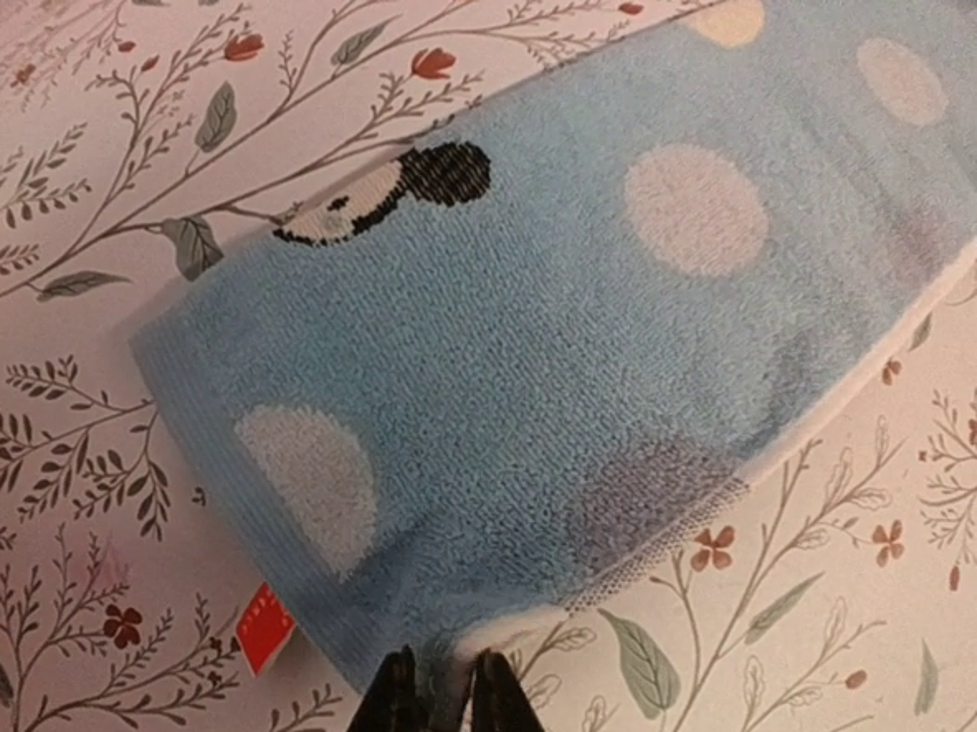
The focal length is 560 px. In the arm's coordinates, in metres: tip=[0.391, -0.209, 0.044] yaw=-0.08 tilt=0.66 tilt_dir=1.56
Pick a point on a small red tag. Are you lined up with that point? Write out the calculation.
Small red tag: at (262, 627)
Where the gripper would land if it went straight down: (452, 634)
Gap right in the picture ≈ -0.051 m
Gap up in the picture ≈ -0.002 m
Picture right, in the arm's axes = (cos(yaw), sin(yaw)) = (cos(-0.08), sin(-0.08)) = (0.997, -0.080)
Picture up, in the arm's axes = (-sin(yaw), cos(yaw)) = (0.080, 0.997)
Move = gap right × picture right + gap up × picture up = -0.051 × (0.997, -0.080) + (-0.002) × (0.080, 0.997) = (-0.051, 0.002) m
Target = tip + move = (0.391, -0.209) + (-0.051, 0.002) = (0.340, -0.207) m
Distance to move = √((-0.051)² + 0.002²) = 0.051 m
Lined up (within 0.02 m)? 0.051 ≥ 0.02, so no
